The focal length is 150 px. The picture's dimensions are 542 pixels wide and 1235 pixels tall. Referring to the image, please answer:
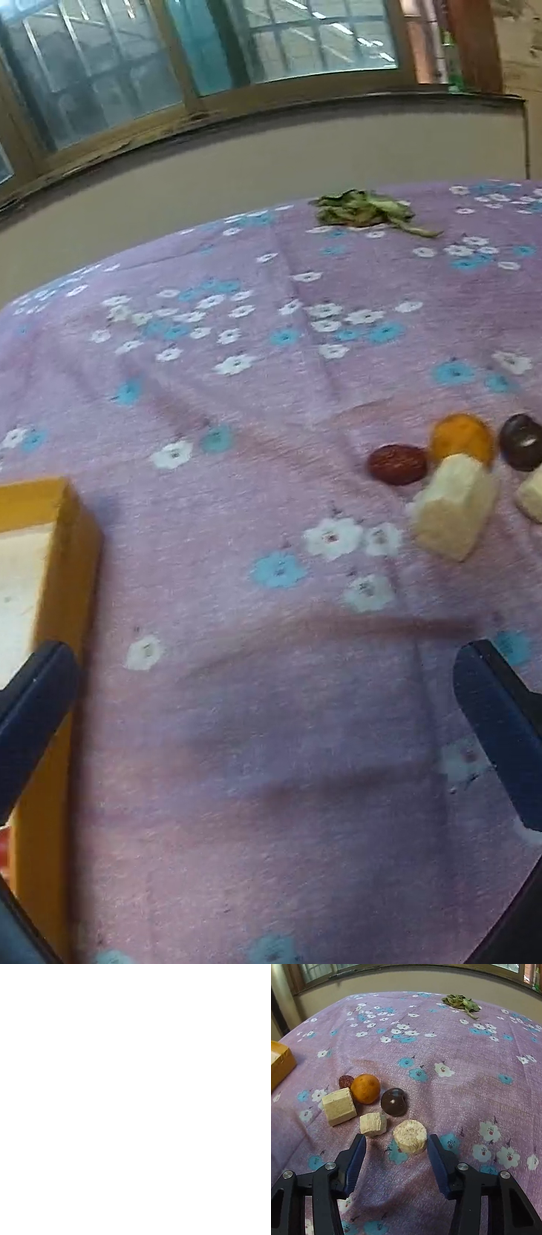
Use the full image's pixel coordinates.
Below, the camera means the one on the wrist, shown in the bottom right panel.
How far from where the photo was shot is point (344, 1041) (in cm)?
25.7

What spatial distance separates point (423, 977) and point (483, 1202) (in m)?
1.235

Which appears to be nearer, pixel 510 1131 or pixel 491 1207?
pixel 491 1207

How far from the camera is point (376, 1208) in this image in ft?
0.316

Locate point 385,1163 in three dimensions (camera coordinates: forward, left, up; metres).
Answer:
(0.120, 0.017, -0.056)

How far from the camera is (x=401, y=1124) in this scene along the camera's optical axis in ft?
0.426

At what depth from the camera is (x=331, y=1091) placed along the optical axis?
0.177 meters

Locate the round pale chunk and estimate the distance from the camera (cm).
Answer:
(409, 1139), 12.0 cm

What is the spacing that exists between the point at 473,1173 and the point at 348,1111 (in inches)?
4.67

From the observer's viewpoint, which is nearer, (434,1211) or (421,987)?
(434,1211)

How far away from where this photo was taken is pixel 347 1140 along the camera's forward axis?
0.135m

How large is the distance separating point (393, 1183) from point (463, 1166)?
0.203 feet

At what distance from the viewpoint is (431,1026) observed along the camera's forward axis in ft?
0.879

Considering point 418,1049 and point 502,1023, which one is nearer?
point 418,1049

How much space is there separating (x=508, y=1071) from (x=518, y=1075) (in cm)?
1.8

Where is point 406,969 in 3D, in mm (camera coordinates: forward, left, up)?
(814, -26, 978)

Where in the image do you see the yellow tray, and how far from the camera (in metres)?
[281,1064], 0.195 metres

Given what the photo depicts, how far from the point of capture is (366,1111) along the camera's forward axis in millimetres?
153

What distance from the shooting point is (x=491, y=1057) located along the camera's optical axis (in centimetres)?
20.2
